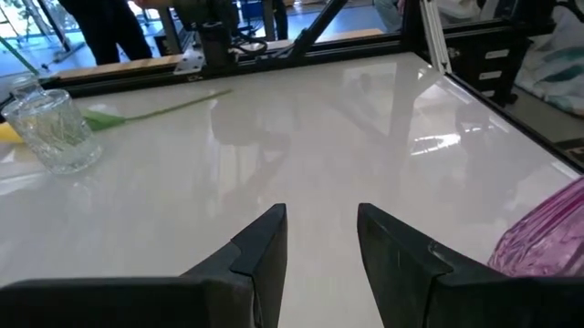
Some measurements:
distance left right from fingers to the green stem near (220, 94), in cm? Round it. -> 14 centimetres left.
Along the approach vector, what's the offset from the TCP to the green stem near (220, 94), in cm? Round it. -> Roughly 40 centimetres.
